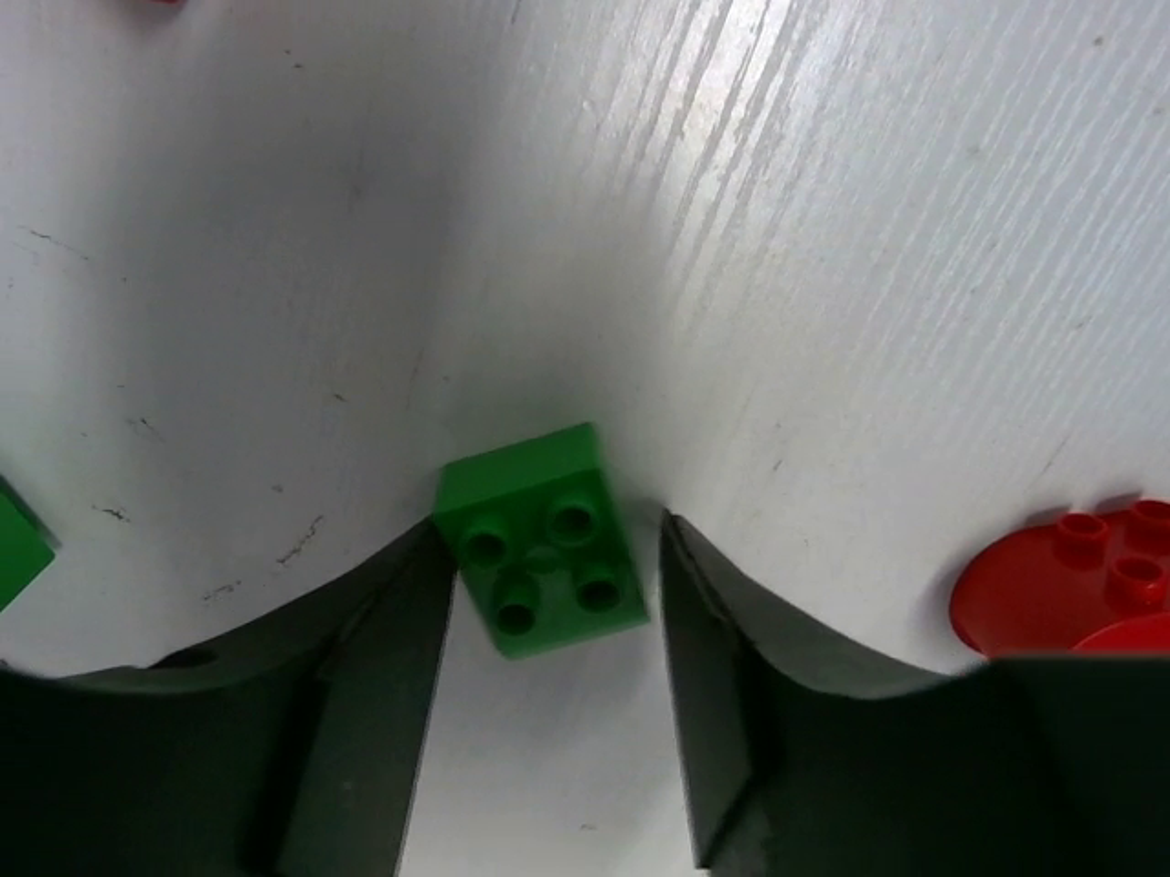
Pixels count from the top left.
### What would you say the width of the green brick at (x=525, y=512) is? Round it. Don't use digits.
Three centimetres

